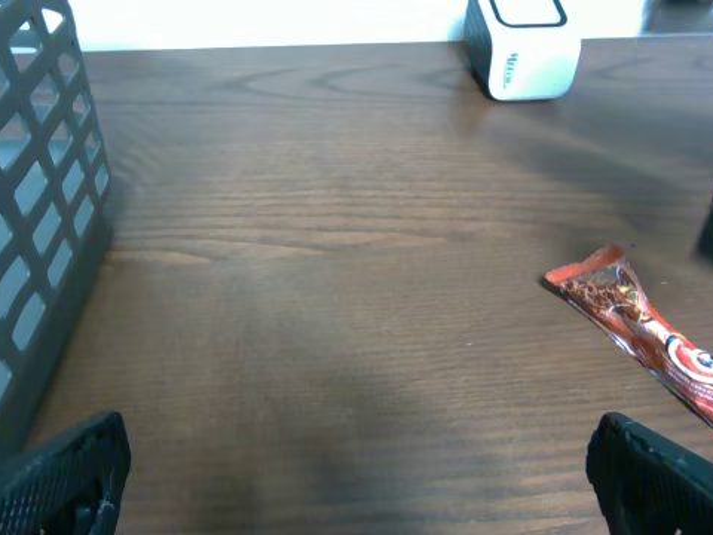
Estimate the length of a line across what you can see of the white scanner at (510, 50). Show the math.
Real span ≈ 10.8 cm
Edges: (468, 50), (580, 50)
Span in the image = 580 − 468 = 112 px
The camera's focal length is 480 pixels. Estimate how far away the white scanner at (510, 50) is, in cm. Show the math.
Distance from the camera = focal length × real span ÷ span in the image = 480 × 10.8 ÷ 112 = 46.3 cm
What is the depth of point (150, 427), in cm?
23.2
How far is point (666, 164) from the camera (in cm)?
40.2
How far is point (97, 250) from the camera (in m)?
0.293
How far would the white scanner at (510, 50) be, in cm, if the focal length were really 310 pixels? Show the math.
Distance from the camera = focal length × real span ÷ span in the image = 310 × 10.8 ÷ 112 = 29.9 cm
